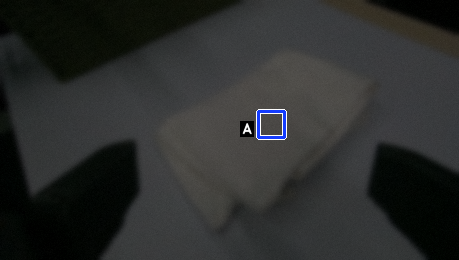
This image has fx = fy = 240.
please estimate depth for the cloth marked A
0.239 m.

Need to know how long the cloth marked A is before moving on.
0.215 m.

